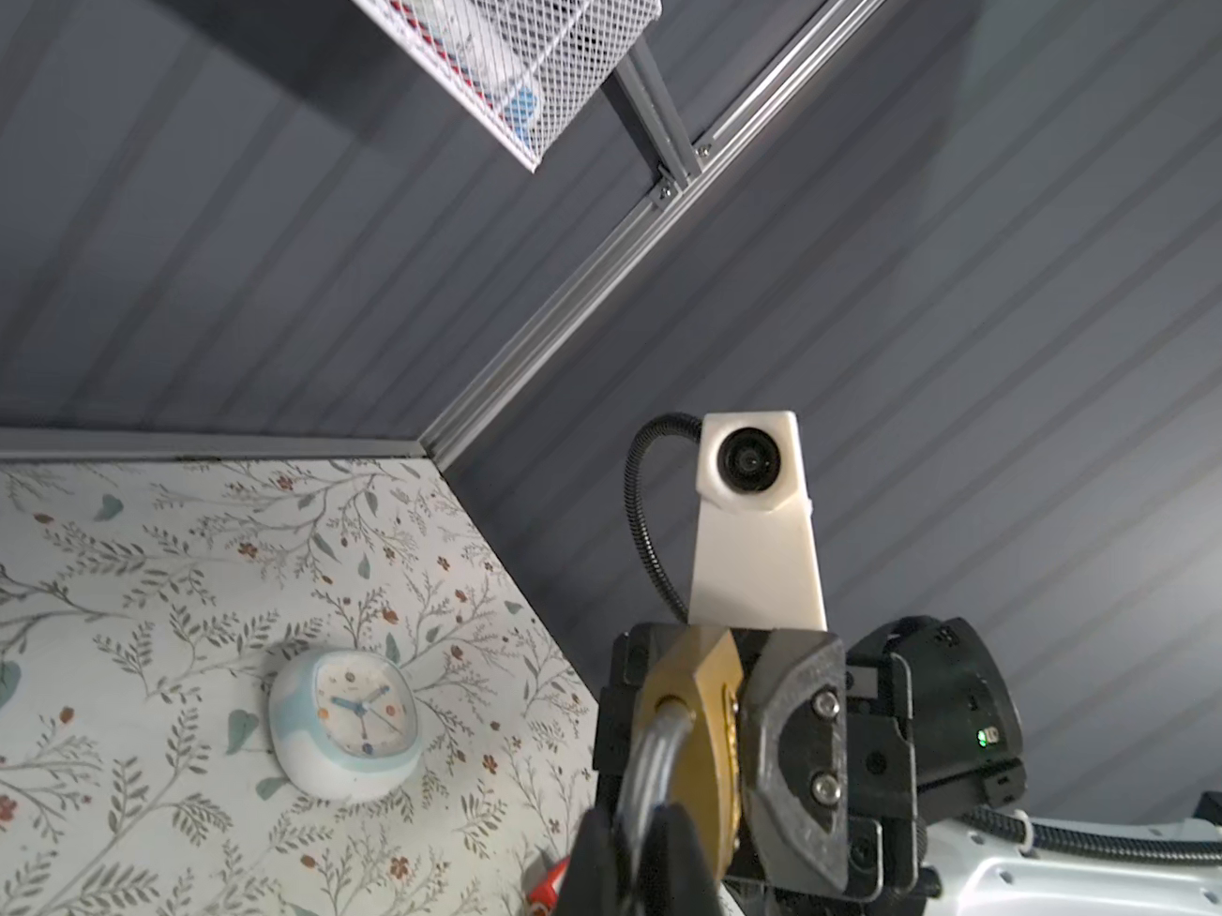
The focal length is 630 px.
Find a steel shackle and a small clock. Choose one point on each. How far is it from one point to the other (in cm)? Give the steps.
Steel shackle: pixel (650, 761), depth ≈ 9.7 cm
Small clock: pixel (345, 736), depth ≈ 42.0 cm
Gap across the image ≈ 22.6 cm
Depth gap = 42.0 - 9.7 = 32.3 cm
Straight-line distance = √(gap across the image² + depth gap²) = √(22.6² + 32.3²) = 39.4 cm
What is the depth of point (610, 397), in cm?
79.2
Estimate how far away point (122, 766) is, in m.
0.337
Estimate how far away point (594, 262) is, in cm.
77.0
